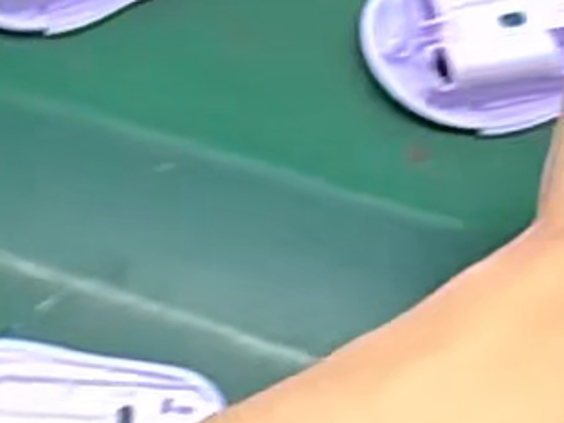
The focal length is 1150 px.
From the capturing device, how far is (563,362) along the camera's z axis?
201 millimetres

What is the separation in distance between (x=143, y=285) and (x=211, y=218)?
0.096 feet

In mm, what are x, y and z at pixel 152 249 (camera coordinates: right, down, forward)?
(-37, 11, 331)

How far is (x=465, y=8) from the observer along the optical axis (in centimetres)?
36.7

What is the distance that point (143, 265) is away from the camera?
32.8 cm

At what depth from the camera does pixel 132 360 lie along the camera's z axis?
0.31 metres

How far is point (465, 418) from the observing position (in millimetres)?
198

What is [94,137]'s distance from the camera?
34.7cm

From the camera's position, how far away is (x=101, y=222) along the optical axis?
0.33m

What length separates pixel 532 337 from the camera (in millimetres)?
205

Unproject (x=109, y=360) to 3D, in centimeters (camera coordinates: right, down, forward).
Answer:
(-4.7, 4.0, 31.0)

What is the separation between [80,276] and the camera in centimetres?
32.4

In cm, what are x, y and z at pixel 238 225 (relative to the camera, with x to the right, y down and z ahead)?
(-1.3, 0.4, 33.7)
